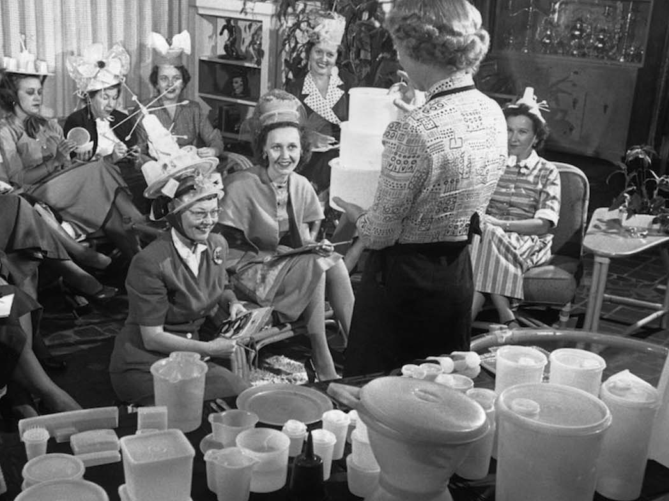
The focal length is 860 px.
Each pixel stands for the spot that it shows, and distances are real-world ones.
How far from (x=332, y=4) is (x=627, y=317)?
126 inches

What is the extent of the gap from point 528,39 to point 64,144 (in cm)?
642

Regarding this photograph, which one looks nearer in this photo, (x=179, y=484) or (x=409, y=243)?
(x=179, y=484)

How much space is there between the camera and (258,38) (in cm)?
681

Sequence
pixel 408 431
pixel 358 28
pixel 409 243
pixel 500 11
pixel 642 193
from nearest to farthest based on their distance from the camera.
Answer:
pixel 408 431
pixel 409 243
pixel 642 193
pixel 358 28
pixel 500 11

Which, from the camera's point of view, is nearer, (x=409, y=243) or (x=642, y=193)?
(x=409, y=243)

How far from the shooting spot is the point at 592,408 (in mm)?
1682

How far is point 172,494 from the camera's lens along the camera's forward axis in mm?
1454

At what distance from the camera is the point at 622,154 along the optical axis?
9.21 m

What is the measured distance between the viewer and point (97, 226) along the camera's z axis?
4.80 metres

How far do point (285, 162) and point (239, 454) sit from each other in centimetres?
242

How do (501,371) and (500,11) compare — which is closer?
(501,371)

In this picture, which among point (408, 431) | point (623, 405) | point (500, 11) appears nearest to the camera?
point (408, 431)

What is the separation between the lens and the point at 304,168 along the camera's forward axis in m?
5.20

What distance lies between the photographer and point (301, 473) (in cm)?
174

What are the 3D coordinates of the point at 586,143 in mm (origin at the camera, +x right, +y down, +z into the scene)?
(2718, -1162, 9409)

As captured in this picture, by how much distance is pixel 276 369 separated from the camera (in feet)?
13.8

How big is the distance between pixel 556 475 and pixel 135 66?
5.57 meters

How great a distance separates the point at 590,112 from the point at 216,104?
4.30 m

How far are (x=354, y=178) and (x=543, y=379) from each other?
1.79m

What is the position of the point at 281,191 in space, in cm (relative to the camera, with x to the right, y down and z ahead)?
(-25, -28, 407)

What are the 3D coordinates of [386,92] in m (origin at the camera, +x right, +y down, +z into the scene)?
(0.24, -0.74, 4.00)

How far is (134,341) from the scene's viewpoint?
121 inches
